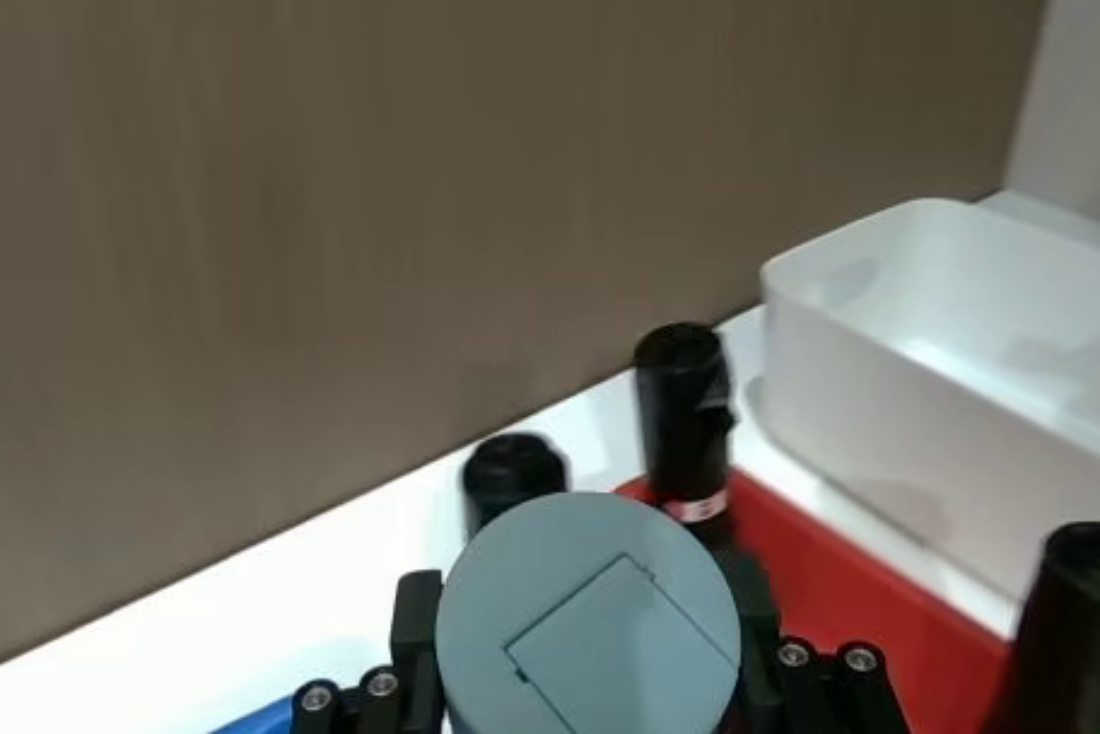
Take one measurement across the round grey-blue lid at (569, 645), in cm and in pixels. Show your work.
Real span ≈ 5.0 cm
Endpoints: (440, 658), (740, 628)
Span in pixels = sqrt((740 - 440)^2 + (658 - 628)^2) = 301 px
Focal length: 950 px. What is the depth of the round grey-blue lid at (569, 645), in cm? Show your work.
Distance from the camera = focal length * real span / span in pixels = 950 * 5.0 / 301 = 15.8 cm
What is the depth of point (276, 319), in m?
0.50
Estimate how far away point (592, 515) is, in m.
0.17
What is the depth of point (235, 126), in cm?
44.3
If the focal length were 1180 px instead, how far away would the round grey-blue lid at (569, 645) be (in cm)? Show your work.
Distance from the camera = focal length * real span / span in pixels = 1180 * 5.0 / 301 = 19.6 cm
